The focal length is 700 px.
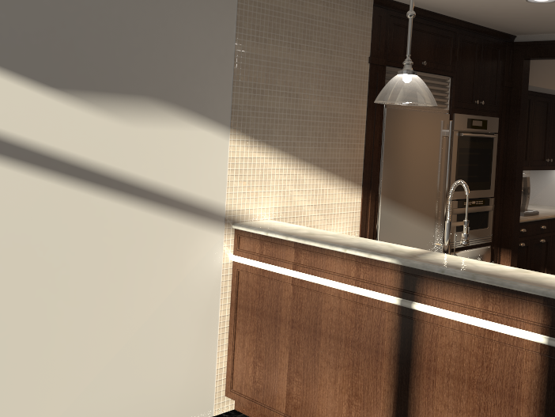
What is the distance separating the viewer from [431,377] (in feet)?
10.4

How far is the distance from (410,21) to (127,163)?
5.19 ft

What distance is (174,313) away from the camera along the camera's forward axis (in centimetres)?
379

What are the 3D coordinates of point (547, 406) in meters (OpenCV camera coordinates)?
(1.05, 0.76, 2.82)

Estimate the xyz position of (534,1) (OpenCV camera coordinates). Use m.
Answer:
(1.73, -1.39, 4.59)

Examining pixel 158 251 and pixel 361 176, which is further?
pixel 361 176

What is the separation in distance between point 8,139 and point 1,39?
0.43 m

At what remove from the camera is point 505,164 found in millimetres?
6322

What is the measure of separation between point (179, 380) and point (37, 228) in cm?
124

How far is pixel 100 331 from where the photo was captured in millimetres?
3469

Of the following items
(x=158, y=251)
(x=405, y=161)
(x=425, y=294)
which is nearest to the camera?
(x=425, y=294)

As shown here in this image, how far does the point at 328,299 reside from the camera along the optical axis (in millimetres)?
3567

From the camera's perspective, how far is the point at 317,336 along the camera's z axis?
3.63m

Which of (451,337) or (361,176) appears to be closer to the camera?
(451,337)

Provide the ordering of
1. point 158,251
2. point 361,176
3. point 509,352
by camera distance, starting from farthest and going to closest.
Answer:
point 361,176, point 158,251, point 509,352

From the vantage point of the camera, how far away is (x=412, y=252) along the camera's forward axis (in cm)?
339

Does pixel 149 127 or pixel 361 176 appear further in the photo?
pixel 361 176

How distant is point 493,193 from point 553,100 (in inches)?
80.1

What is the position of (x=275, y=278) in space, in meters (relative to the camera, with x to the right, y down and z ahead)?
(-0.01, 0.37, 3.81)

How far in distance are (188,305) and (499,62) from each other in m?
3.74

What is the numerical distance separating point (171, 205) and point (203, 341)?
81 centimetres

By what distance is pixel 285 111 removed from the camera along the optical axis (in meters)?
4.19

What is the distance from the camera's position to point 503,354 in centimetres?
293
